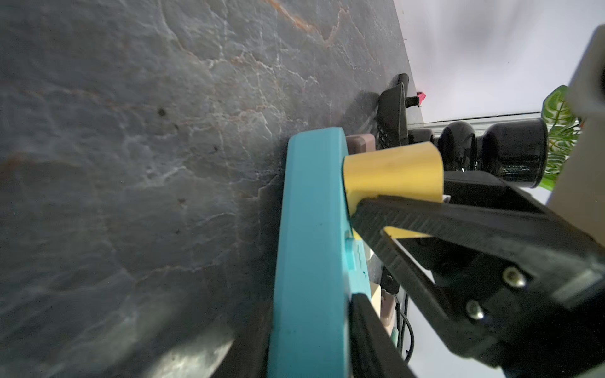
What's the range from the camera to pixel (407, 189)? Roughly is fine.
9 centimetres
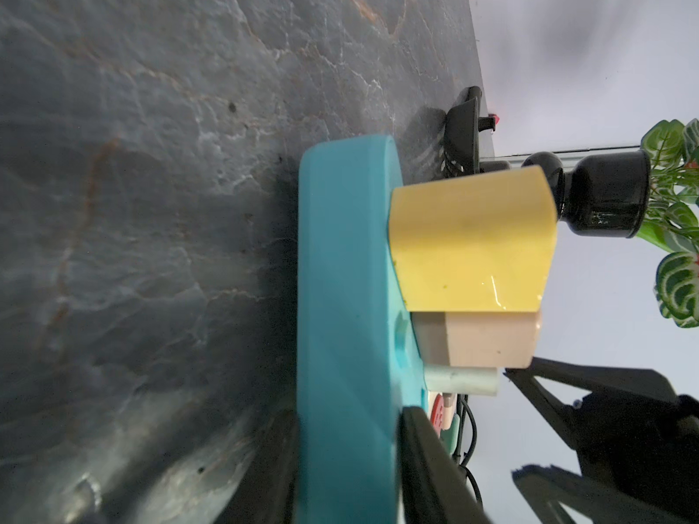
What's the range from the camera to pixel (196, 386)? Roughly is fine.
8 centimetres
